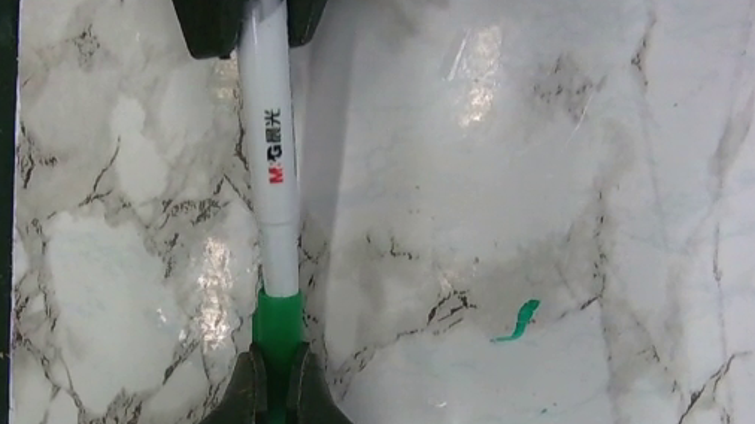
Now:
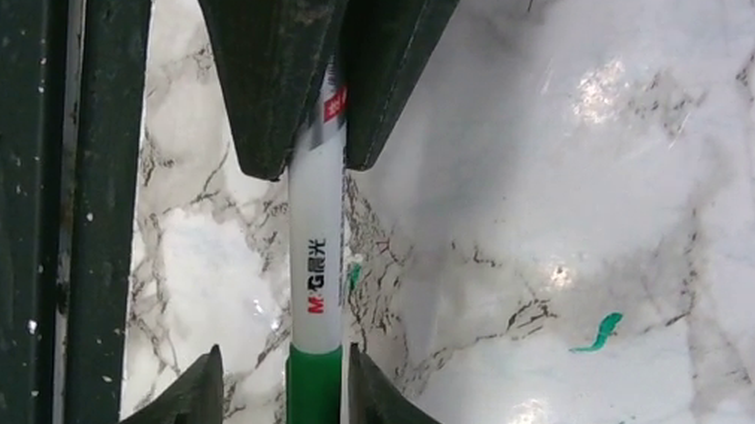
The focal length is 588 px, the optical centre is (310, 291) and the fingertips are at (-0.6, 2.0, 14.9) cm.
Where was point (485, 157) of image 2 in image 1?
[396, 146]
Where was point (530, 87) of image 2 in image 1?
[437, 72]
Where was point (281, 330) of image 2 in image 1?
[189, 341]
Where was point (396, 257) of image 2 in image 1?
[309, 254]
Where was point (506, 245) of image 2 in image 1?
[422, 236]
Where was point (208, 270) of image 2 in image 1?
[103, 280]
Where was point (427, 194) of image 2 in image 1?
[338, 187]
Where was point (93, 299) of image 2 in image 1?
out of view
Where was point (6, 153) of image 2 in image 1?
out of view
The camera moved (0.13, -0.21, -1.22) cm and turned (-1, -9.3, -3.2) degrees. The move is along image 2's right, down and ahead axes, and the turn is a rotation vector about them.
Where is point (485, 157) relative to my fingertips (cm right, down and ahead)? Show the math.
In image 1: (396, 146)
Lens distortion: small
Corrected for the turn = (396, 146) rotated by (1, 9.3, 3.2) degrees = (506, 137)
Shift in x = 506 - 485 = 21 px
Pixels from centre = 506 - 310 = 196 px
Depth = (focal length * move right - pixels from centre * move ahead) / shift = (588 * 0.13 - 196 * (-1.22)) / 21 = (76.44 - (-239.12)) / 21 = 315.56 / 21 = 15.0 cm
Right of the camera = (x - centre x) * depth / focal length = (485 - 310) * 15.0 / 588 = 4.5 cm
Down from the camera = (y - centre y) * depth / focal length = (157 - 291) * 15.0 / 588 = -3.4 cm
From the fingertips = (right, down, depth) - fingertips = (4.5, -3.4, 15.0) - (-0.6, 2.0, 14.9) = (5.1, -5.4, 0.1) cm
Is that point where the fingertips would close? no
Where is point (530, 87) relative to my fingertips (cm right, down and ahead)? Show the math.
In image 1: (437, 72)
Lens distortion: small
Corrected for the turn = (437, 72) rotated by (1, 9.3, 3.2) degrees = (556, 59)
Shift in y = 59 - 87 = -28 px
Pixels from centre = 59 - 291 = -232 px
Depth = (focal length * move down - pixels from centre * move ahead) / shift = (588 * (-0.21) - (-232) * (-1.22)) / (-28) = (-123.48 - 283.04) / (-28) = -406.52 / (-28) = 14.5 cm
Right of the camera = (x - centre x) * depth / focal length = (530 - 310) * 14.5 / 588 = 5.4 cm
Down from the camera = (y - centre y) * depth / focal length = (87 - 291) * 14.5 / 588 = -5.0 cm
From the fingertips = (right, down, depth) - fingertips = (5.4, -5.0, 14.5) - (-0.6, 2.0, 14.9) = (6.0, -7.0, -0.4) cm
Is that point where the fingertips would close? no
